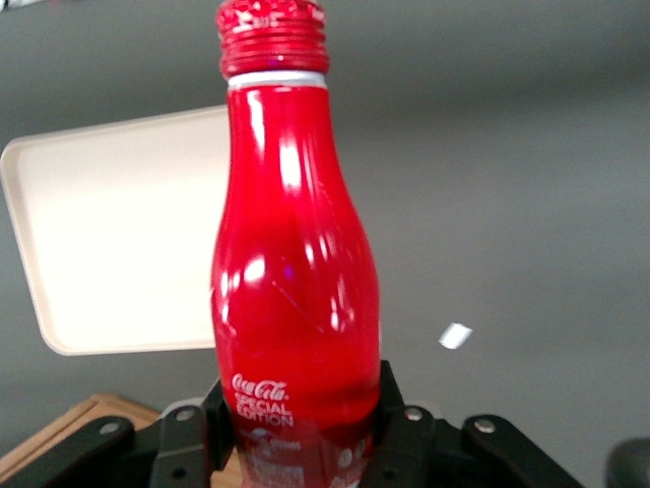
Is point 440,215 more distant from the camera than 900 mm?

no

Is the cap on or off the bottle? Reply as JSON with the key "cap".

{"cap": "on"}

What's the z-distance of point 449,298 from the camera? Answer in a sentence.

Its depth is about 419 mm.

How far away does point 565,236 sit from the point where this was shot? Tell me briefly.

393 mm.

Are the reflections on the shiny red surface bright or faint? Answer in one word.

Bright

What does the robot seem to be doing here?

It seems to be grasping or holding a bottle with its gripper.

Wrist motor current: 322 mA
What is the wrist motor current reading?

322 mA

